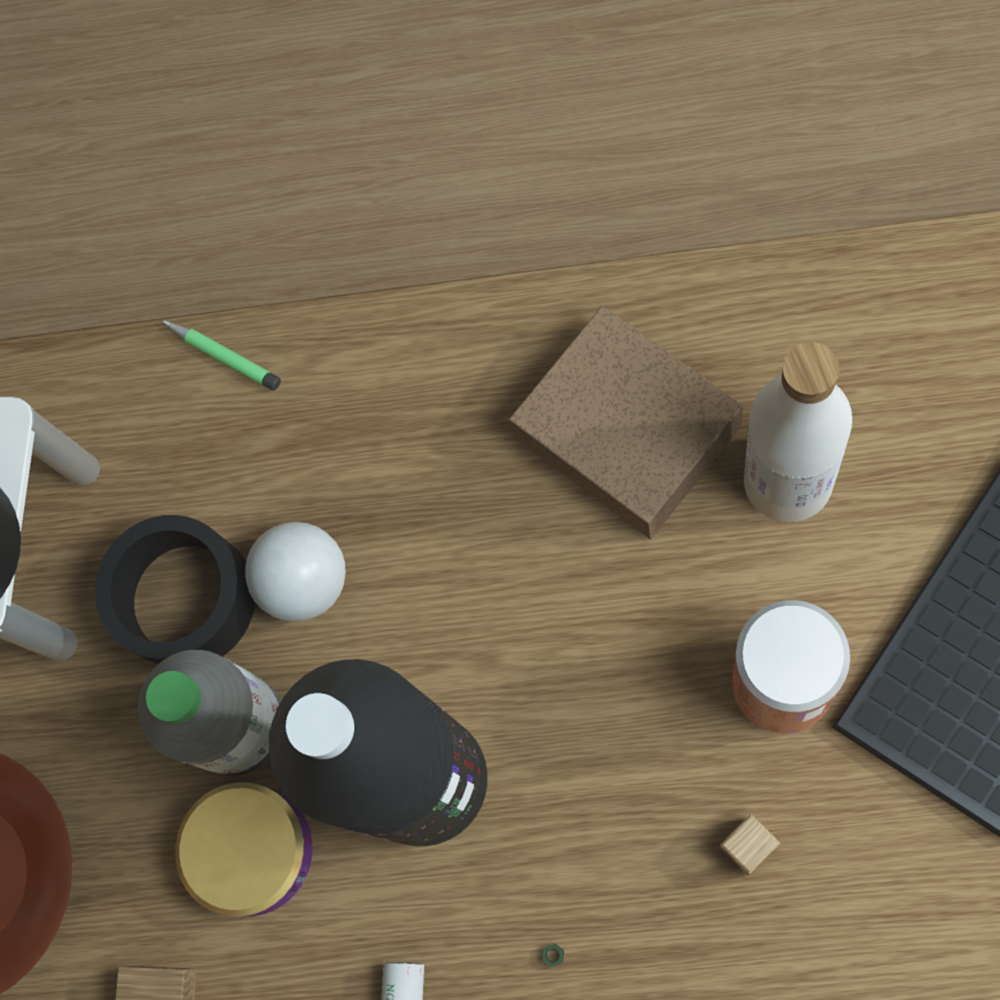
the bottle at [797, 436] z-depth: 94.1 cm
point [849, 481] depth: 110.0 cm
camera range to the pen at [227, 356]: 116.5 cm
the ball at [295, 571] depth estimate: 106.2 cm
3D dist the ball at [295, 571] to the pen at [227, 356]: 19.1 cm
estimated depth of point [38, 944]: 106.9 cm
